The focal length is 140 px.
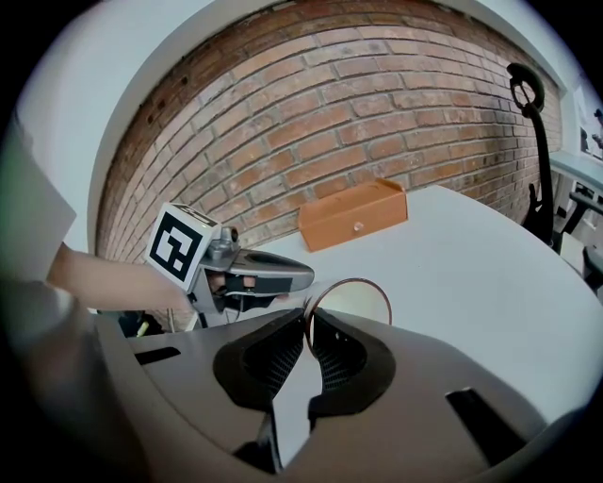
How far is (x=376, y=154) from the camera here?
1.115 feet

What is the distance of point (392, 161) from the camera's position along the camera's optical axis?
346 millimetres

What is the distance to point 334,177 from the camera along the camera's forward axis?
38.1 cm

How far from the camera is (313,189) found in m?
0.400

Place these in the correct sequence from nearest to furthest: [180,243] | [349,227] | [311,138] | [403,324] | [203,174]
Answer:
[180,243] < [403,324] < [349,227] < [311,138] < [203,174]

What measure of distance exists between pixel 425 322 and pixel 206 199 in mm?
611

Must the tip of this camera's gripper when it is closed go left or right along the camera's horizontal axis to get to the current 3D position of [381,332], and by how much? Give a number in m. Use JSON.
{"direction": "right", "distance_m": 0.048}

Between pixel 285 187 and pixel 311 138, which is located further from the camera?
pixel 285 187

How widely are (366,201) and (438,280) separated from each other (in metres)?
0.204

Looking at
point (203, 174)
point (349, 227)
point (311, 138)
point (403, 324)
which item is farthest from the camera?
point (203, 174)

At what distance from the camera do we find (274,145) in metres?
0.338

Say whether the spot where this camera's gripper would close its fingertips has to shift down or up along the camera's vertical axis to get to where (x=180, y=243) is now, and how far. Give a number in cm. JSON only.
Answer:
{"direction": "up", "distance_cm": 5.0}

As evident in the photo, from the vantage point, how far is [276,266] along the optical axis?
0.531 feet

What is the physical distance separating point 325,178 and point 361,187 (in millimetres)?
103

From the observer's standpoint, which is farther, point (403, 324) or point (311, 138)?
point (311, 138)

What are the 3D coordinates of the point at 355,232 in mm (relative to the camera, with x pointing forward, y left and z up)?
(308, -107, 17)

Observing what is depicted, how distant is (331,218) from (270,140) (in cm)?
27.0

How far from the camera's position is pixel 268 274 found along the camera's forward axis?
0.146 meters

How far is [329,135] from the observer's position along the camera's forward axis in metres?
0.322

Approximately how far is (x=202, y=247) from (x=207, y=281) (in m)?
0.033

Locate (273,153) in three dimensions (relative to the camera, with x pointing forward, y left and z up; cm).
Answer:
(34.8, 9.4, 23.8)

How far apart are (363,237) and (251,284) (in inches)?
10.09

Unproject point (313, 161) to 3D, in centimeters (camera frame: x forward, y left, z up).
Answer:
(36.0, -1.5, 21.4)

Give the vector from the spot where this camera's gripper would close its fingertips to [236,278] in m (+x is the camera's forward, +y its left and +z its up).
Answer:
(0.032, 0.069, 0.012)

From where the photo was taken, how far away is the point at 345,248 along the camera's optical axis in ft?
1.006

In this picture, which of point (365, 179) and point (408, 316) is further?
point (365, 179)

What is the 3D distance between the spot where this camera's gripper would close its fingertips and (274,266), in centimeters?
6.7
